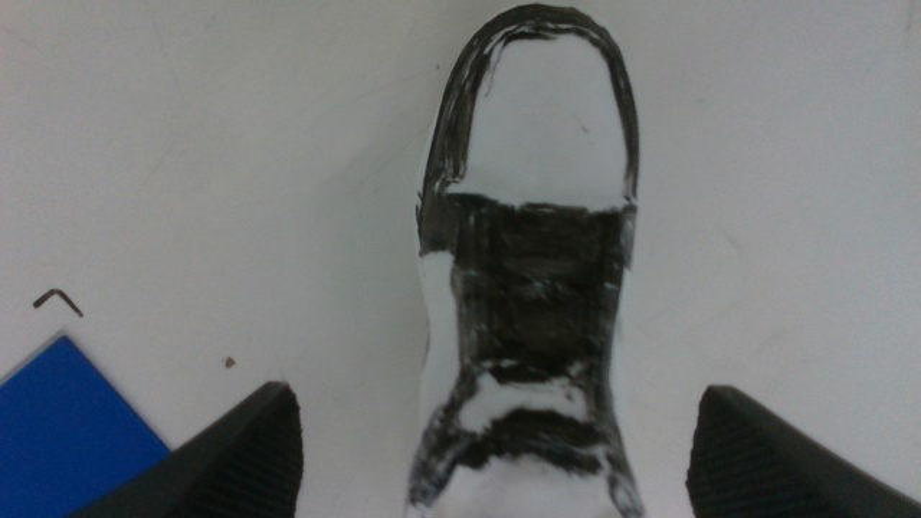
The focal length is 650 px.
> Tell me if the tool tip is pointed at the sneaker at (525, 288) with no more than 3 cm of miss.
Yep
